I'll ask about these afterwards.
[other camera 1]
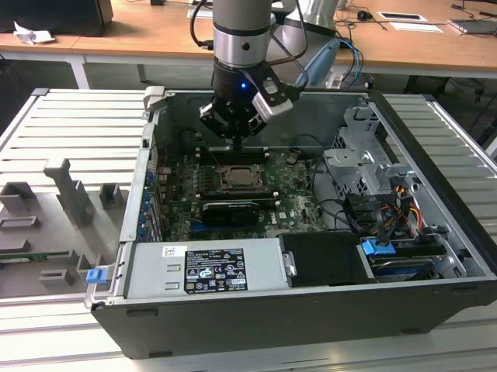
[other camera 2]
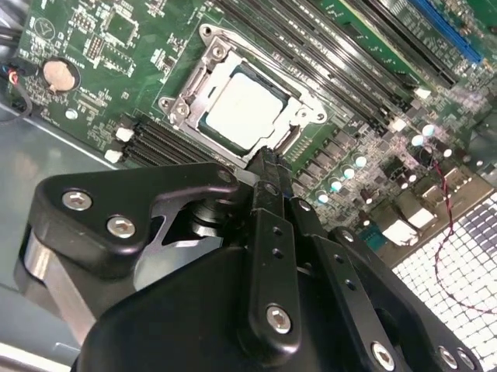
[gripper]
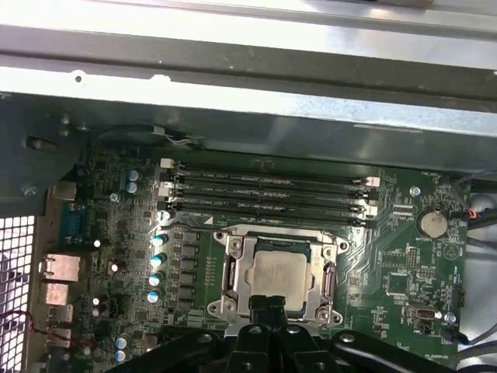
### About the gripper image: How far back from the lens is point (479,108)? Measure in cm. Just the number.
8.6

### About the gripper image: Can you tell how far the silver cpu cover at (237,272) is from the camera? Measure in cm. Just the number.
22.6

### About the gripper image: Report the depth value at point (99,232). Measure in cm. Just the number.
23.2

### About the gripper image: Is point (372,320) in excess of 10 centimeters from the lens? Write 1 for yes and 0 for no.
1

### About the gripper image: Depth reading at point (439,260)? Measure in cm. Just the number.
23.5

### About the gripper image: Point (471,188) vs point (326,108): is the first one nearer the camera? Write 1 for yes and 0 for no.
0

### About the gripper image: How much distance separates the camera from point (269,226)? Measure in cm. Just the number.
23.3

